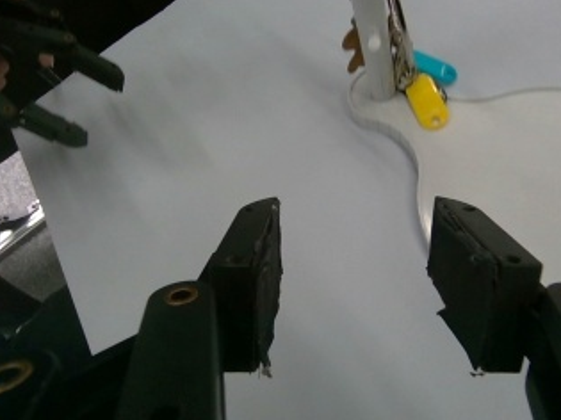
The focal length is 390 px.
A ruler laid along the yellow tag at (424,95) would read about 4.2 cm.
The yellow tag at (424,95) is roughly 2.4 cm across.
